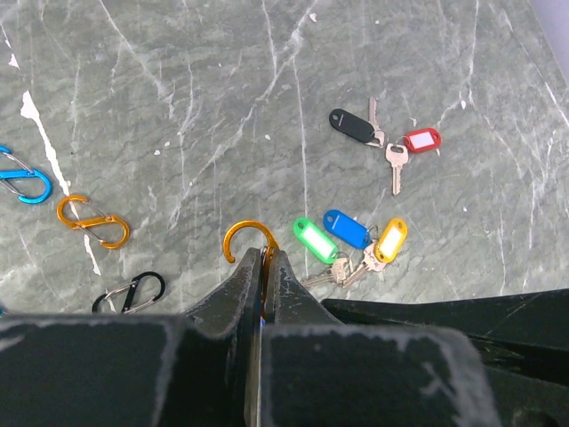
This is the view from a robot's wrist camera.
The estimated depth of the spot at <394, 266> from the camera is 32.5 cm.
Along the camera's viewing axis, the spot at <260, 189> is 29.6 cm out.
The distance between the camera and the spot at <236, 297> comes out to 9.5 cm.
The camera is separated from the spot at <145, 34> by 28.5 cm.
